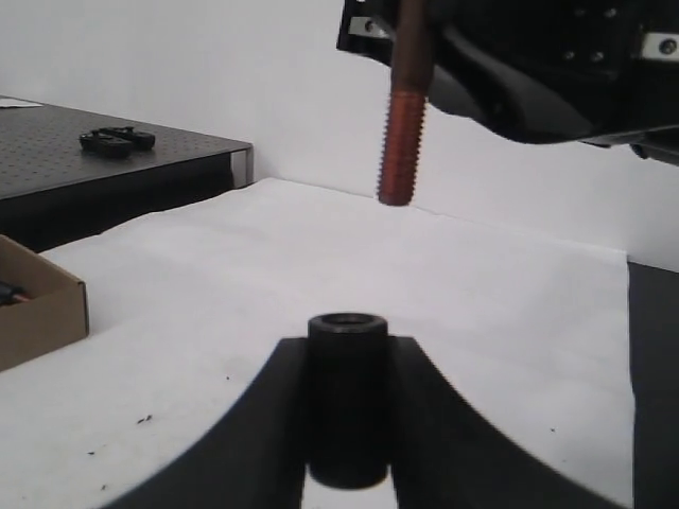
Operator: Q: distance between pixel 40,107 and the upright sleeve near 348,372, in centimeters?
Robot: roughly 132.3cm
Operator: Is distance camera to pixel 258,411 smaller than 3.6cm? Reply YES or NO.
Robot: NO
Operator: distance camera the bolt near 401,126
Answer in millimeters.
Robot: Estimated at 114mm.
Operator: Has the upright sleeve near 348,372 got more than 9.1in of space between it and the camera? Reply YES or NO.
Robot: NO
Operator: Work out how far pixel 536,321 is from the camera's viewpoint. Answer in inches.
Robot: Maybe 20.6in.
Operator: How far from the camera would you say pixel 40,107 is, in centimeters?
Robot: The camera is 119.7cm from pixel 40,107.
